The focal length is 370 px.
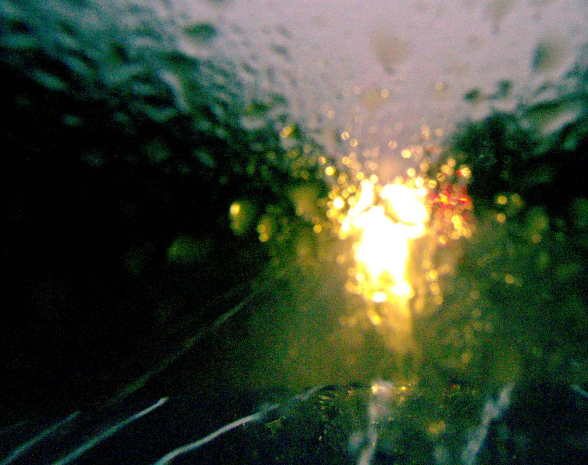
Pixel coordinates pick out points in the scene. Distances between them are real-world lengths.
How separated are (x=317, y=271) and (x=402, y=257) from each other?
7.82ft

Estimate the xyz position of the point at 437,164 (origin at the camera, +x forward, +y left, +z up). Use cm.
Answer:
(7157, -2913, 1374)

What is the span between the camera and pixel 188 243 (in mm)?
16064

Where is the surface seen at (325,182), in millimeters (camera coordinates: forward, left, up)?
(41383, -3549, 5434)

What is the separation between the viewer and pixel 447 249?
9.89 meters

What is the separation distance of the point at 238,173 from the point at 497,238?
1811 cm

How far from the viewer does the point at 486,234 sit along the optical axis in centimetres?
1226

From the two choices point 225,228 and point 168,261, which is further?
point 225,228

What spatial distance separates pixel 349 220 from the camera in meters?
23.3

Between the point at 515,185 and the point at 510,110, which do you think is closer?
the point at 515,185

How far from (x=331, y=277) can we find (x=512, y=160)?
23887 millimetres

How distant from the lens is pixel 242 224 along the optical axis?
68.4 feet

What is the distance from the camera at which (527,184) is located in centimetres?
2428

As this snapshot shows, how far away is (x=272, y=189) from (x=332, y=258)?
14.9 meters

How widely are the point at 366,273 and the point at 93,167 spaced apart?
9.93m

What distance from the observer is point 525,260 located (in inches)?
299

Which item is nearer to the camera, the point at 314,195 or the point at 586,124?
the point at 586,124

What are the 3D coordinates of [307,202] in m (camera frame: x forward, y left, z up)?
(32.00, -1.23, 2.50)

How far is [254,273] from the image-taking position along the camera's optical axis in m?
8.71

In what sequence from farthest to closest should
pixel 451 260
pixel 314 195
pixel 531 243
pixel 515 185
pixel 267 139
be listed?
1. pixel 267 139
2. pixel 314 195
3. pixel 515 185
4. pixel 531 243
5. pixel 451 260

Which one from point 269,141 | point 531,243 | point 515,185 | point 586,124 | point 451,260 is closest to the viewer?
point 451,260

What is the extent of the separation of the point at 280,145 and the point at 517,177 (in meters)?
25.8

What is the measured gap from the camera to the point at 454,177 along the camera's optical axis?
53.1 metres
